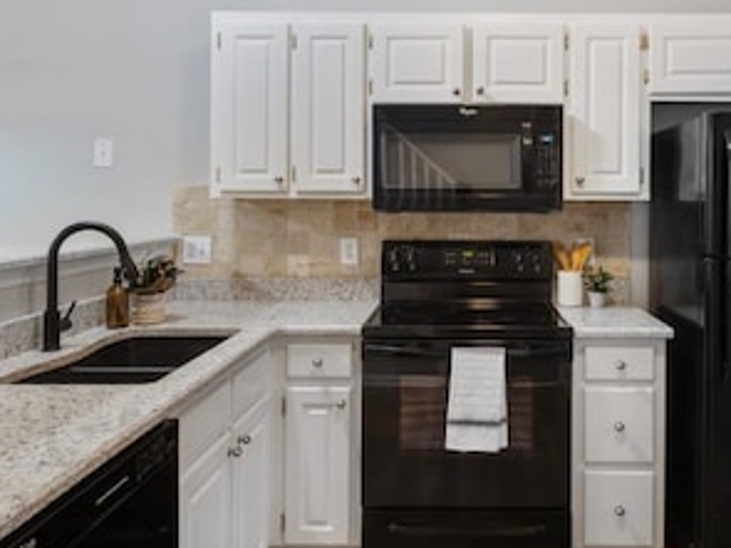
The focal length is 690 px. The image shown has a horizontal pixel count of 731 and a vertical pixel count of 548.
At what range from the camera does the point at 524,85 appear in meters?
2.59

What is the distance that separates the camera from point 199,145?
320cm

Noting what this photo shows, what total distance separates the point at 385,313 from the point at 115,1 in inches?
74.4

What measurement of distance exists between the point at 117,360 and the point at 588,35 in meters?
2.04

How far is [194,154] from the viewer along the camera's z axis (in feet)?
10.5

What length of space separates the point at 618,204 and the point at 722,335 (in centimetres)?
90

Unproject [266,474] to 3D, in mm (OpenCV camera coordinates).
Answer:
(-322, 691, 2557)

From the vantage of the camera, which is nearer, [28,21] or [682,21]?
[682,21]

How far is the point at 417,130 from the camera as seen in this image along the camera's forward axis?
2.60 metres

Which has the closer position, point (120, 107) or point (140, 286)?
point (140, 286)

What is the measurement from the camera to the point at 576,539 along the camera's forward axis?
2.47 m

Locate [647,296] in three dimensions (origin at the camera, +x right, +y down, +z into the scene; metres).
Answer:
(1.26, 0.10, 2.90)

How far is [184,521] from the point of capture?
6.09 feet

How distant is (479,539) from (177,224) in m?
1.86

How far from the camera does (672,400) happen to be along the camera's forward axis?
2493 millimetres

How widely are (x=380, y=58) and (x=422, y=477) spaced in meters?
1.58

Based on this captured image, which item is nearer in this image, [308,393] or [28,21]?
[308,393]

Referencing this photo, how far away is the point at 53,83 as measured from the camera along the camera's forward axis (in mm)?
3265

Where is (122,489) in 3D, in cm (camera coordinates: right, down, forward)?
(-45, 40, 144)

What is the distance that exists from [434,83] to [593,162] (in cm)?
70

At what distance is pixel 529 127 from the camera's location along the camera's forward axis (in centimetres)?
252
